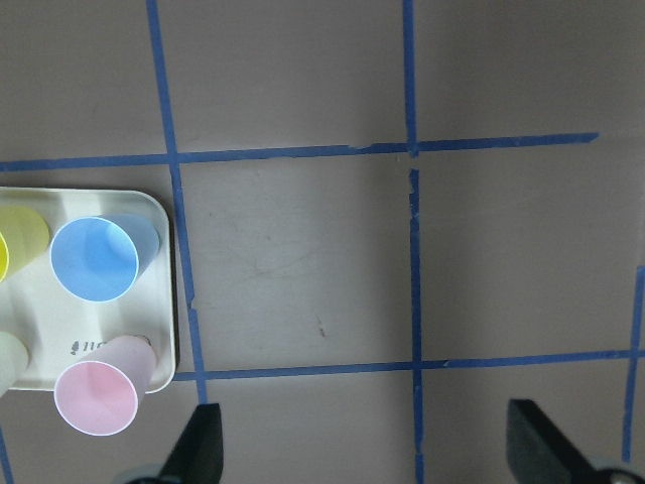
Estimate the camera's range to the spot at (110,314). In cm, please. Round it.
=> Approximately 50 centimetres.
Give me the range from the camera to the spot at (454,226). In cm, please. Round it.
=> Approximately 48 centimetres.
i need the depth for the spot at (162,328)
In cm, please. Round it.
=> Approximately 50 centimetres.
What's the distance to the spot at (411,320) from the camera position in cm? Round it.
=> Approximately 51 centimetres.
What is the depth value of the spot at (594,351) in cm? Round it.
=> Approximately 51 centimetres.
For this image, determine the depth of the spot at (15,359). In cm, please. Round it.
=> Approximately 48 centimetres.
